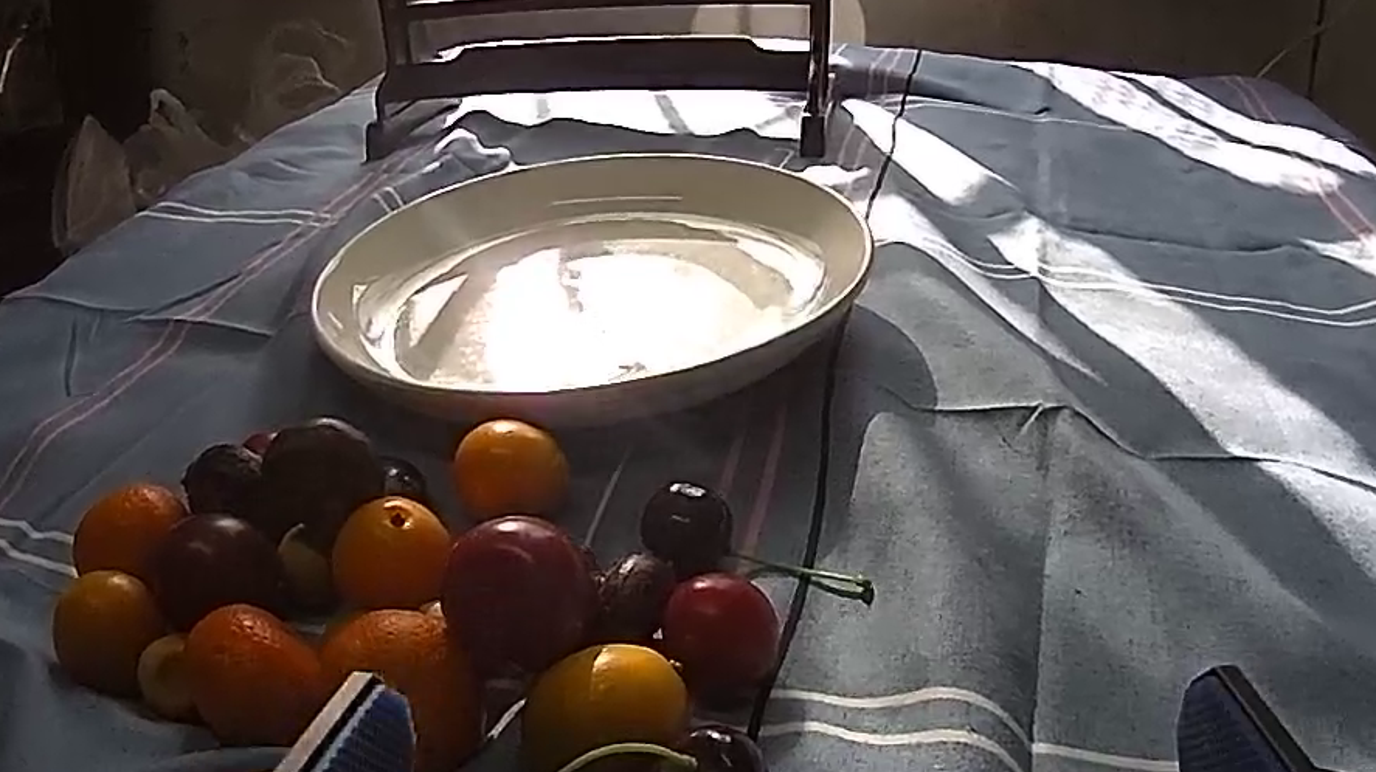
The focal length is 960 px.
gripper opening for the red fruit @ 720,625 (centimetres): 3
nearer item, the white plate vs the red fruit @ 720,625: red fruit
